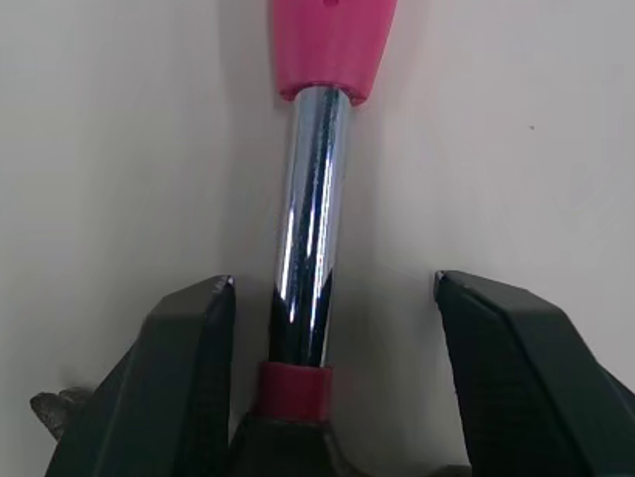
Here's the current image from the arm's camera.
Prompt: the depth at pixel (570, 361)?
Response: Looks like 2.6in.

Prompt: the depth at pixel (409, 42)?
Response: Looks like 4.3in.

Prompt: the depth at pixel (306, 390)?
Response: Looks like 3.3in.

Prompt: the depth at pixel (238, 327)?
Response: Looks like 3.9in.

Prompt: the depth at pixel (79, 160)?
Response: Looks like 4.1in.

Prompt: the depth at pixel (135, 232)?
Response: Looks like 4.0in.

